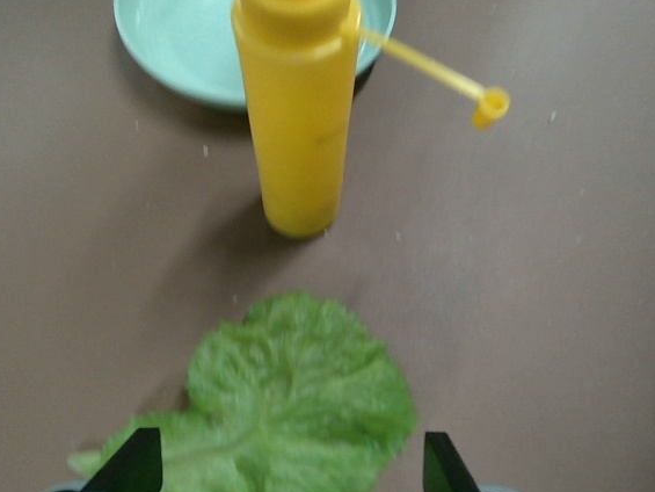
Is the lettuce leaf at pixel column 290, row 415 beyond where the jaws end up after a 80 mm advance along their pointing direction?
No.

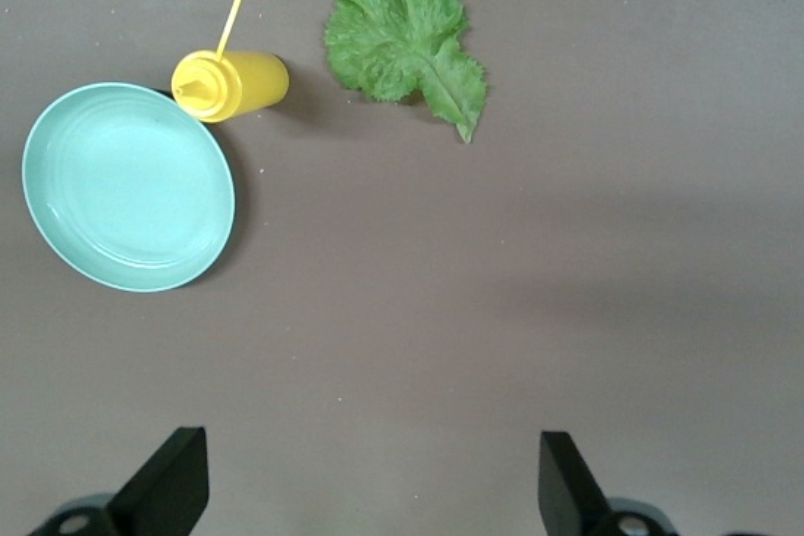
Is the lettuce at pixel column 405, row 44 beyond where the jaws end up after a 200 mm advance along their pointing direction?
Yes.

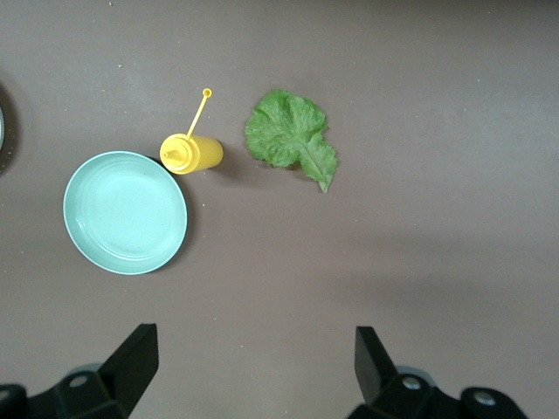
Is the lettuce leaf at pixel column 292, row 136 beyond where the jaws end up after a 200 mm advance along their pointing direction?
Yes.

